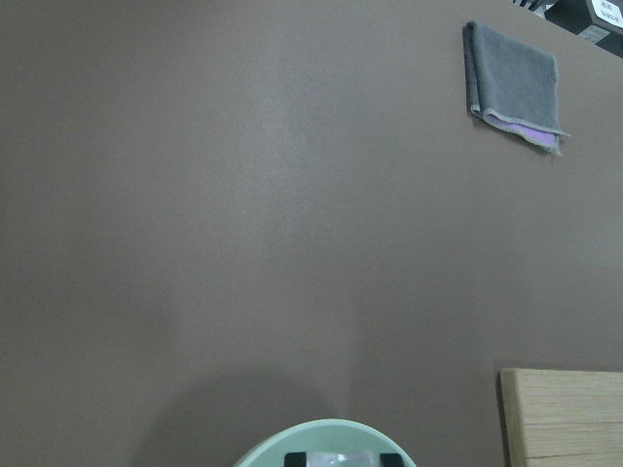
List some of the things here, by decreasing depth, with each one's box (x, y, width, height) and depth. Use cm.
1. gray cloth: [463, 21, 105, 133], 47.7 cm
2. wooden board: [500, 369, 123, 98], 35.4 cm

